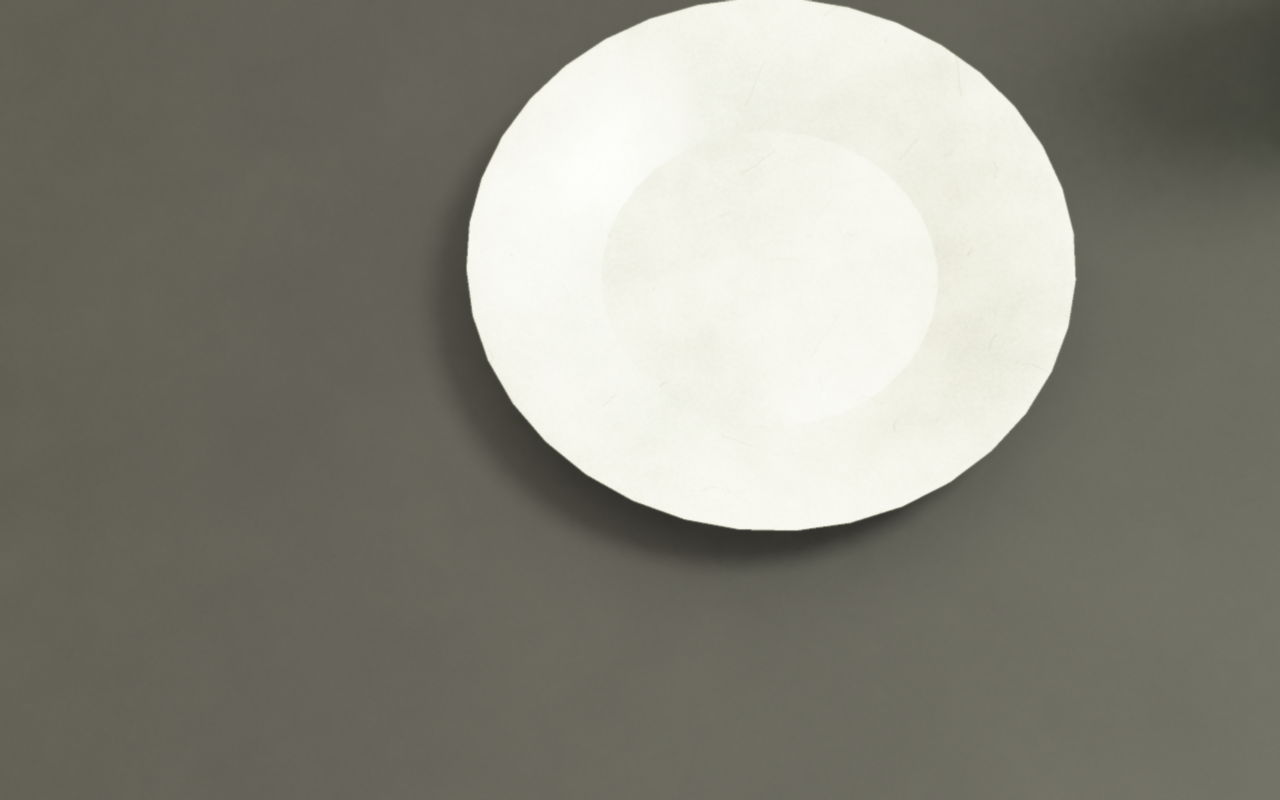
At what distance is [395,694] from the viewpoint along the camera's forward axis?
2.222 feet

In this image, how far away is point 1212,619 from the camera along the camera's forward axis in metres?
0.682

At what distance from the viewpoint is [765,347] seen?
2.343ft

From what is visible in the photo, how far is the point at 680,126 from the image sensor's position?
2.432ft

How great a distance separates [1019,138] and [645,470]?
0.140m

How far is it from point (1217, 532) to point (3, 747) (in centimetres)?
31.3

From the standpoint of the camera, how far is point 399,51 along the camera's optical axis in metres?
0.762

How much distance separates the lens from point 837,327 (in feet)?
2.350

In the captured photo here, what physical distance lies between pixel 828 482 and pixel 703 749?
7.5 cm

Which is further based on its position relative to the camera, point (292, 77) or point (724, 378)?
point (292, 77)

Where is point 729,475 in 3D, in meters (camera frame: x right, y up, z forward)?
(0.023, -0.019, 0.689)

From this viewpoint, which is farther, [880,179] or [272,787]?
[880,179]

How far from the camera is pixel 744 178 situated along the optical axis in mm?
737

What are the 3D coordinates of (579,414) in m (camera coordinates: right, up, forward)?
(-0.016, -0.004, 0.696)

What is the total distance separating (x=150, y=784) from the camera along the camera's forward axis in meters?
0.668

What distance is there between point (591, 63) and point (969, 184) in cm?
10.8

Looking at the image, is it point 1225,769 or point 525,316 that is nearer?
point 1225,769

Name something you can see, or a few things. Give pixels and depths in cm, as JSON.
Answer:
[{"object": "plate", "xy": [771, 264], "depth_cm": 72.5}]
